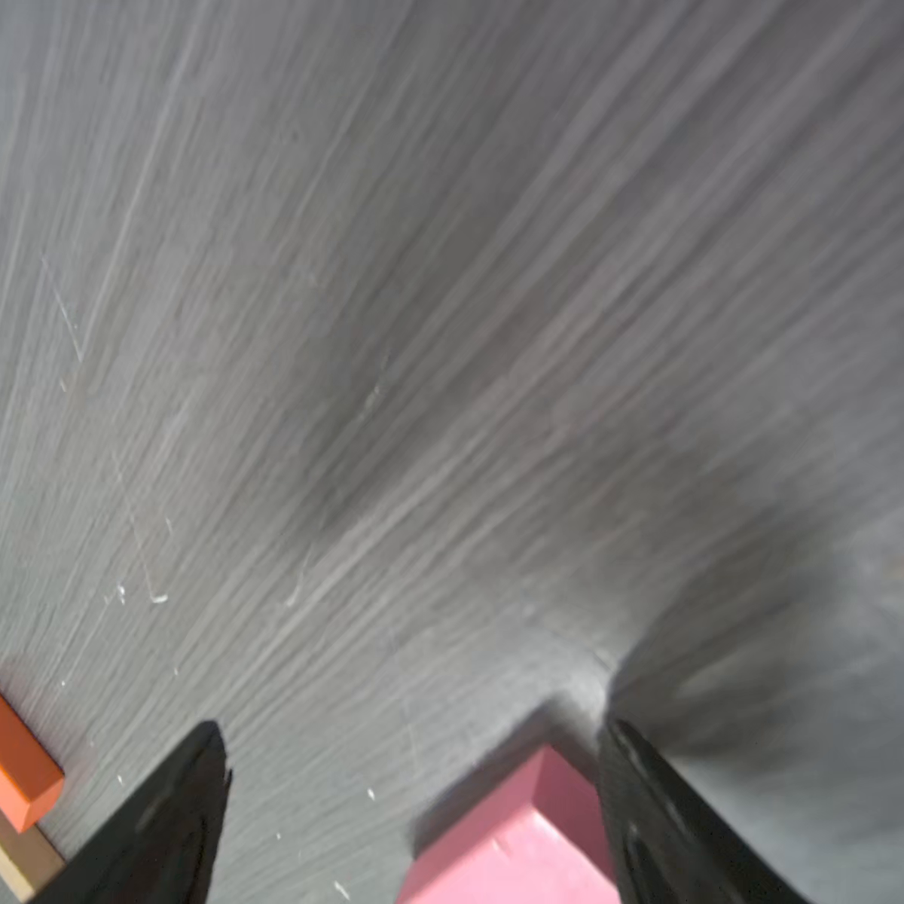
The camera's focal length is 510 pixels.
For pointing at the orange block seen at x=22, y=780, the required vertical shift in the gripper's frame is down.
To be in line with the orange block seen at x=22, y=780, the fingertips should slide 0.166m left.
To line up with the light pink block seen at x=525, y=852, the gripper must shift right.
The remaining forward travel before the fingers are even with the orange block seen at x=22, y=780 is 0.067m.
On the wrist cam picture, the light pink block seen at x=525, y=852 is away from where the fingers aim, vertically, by 0.022m down.
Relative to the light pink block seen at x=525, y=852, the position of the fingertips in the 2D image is higher.
